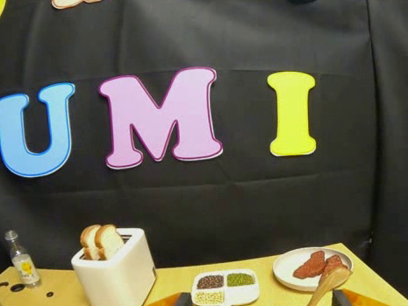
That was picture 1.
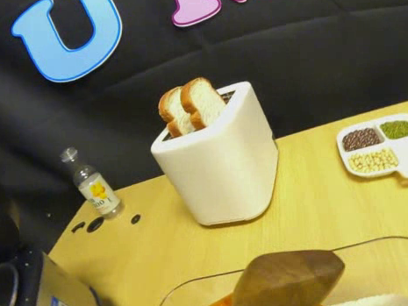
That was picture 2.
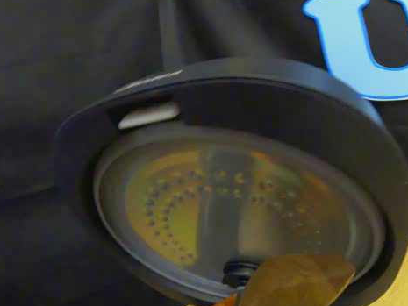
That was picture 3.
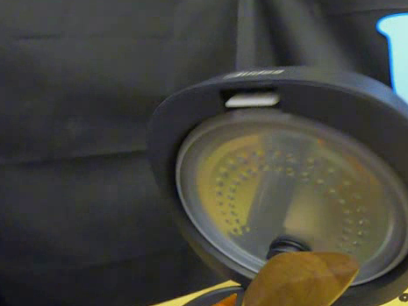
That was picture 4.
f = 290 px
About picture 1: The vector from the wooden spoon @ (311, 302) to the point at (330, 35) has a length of 991 mm.
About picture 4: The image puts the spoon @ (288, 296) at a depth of 82 mm.
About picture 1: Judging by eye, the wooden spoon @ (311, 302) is 347 mm from the camera.
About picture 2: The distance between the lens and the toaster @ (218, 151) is 351 mm.
